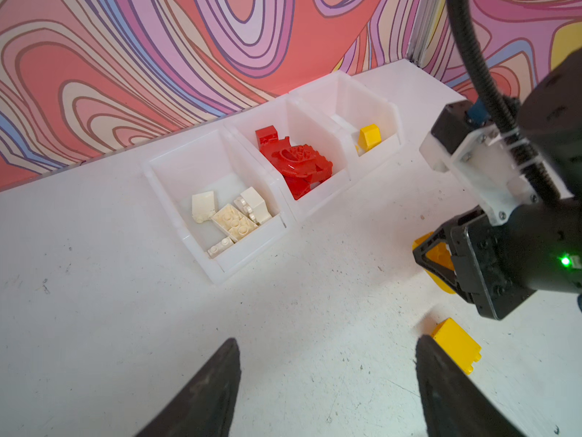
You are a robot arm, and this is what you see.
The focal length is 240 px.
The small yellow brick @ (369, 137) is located 0.40 meters from the end effector's fingertips.
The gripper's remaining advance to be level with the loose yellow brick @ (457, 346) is 0.11 meters.
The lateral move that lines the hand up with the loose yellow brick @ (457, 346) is 0.14 meters right.
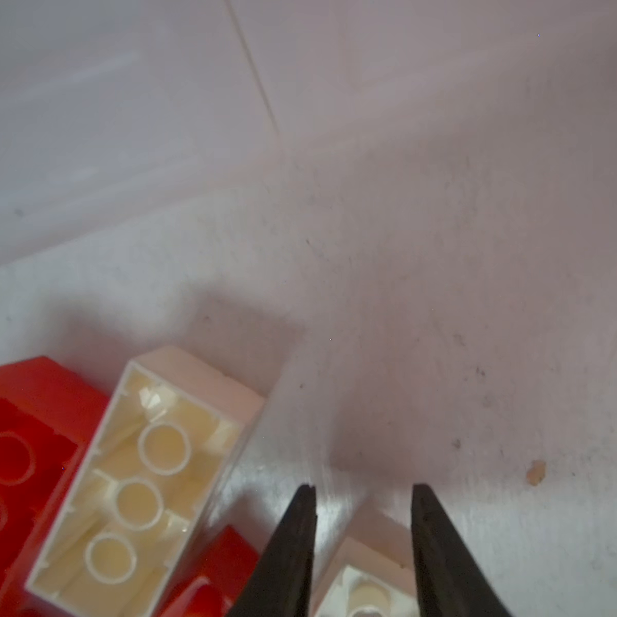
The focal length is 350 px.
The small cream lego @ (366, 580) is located 0.04 meters from the end effector's fingertips.
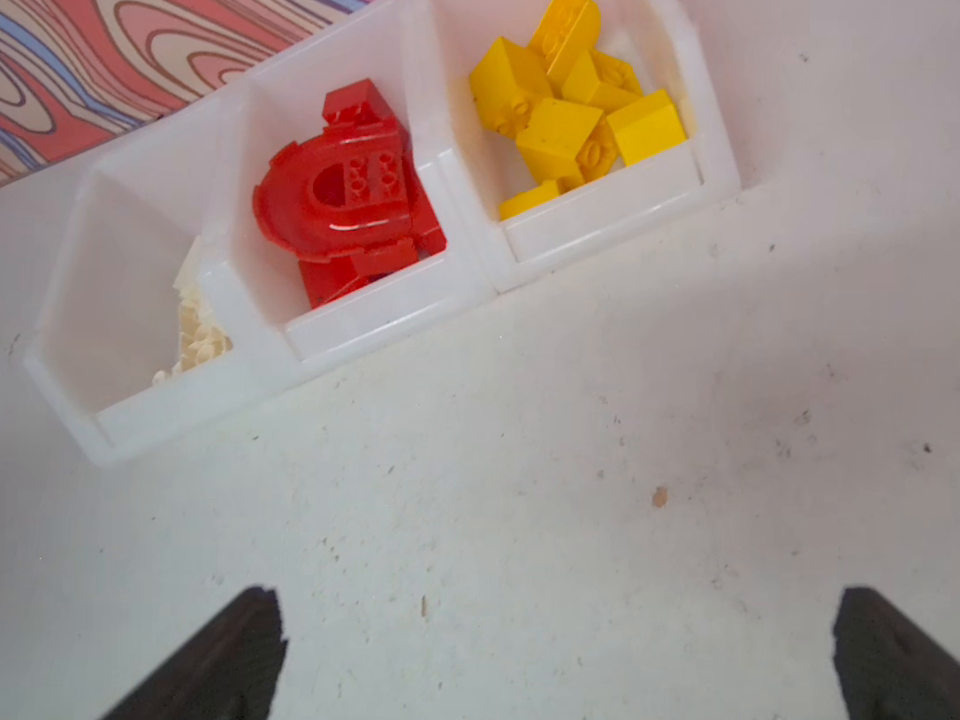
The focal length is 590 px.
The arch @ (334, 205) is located 0.27 meters from the end effector's fingertips.
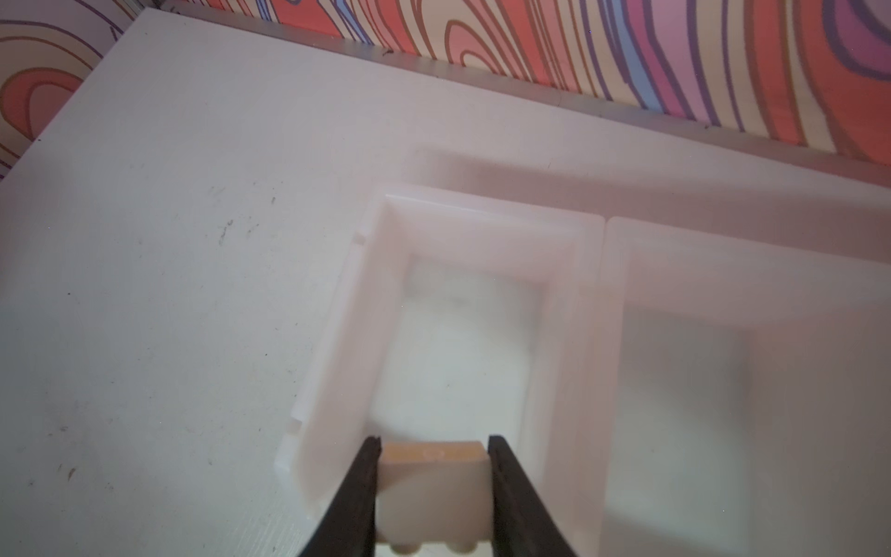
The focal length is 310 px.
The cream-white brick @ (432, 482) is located 0.02 meters from the end effector's fingertips.
